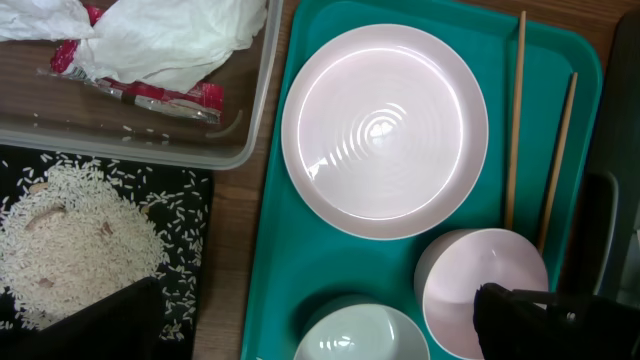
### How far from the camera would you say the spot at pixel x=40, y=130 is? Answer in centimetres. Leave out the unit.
26.7

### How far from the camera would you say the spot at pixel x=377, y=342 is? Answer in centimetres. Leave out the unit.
31.0

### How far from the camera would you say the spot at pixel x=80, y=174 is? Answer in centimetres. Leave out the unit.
27.2

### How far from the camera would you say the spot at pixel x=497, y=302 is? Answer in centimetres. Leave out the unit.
8.4

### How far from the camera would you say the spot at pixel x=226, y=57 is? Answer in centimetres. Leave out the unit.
27.2

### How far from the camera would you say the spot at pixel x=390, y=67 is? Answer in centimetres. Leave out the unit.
29.4

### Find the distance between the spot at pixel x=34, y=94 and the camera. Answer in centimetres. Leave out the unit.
26.4

